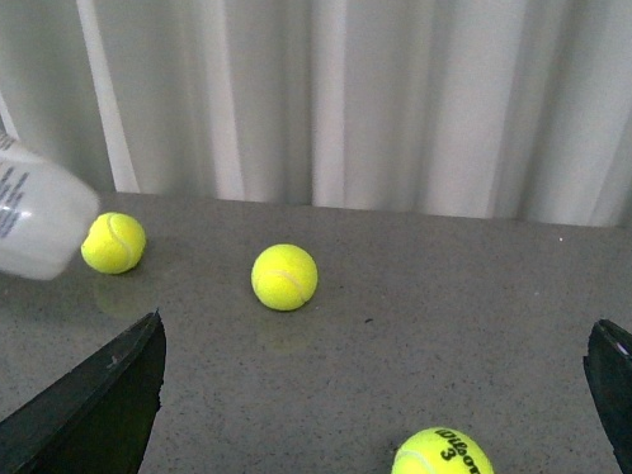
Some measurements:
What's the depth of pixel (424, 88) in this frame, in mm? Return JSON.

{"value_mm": 627}

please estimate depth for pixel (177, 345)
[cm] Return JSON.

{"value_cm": 48.3}

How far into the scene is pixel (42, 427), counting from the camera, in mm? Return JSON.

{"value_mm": 70}

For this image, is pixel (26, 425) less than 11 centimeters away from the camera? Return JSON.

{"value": true}

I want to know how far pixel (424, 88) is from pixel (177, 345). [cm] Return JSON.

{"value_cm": 42.0}

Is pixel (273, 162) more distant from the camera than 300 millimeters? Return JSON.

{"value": true}

